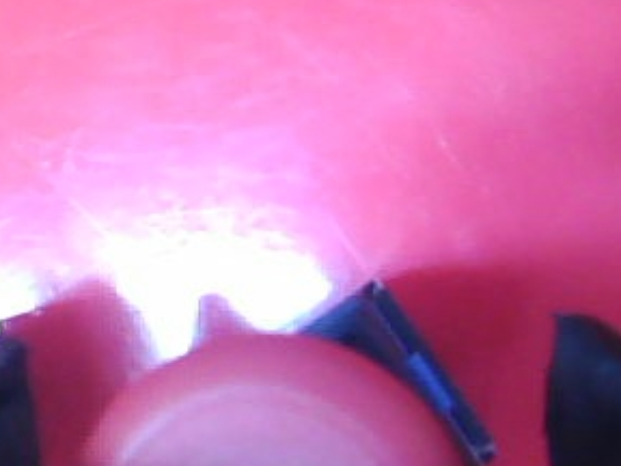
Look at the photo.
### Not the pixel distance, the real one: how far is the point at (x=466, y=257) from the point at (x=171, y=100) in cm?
Around 5.5 cm, point to point.

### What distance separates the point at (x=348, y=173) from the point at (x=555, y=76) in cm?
Around 3.7 cm, point to point.

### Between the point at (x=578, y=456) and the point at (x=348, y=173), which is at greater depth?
It would be the point at (x=348, y=173).

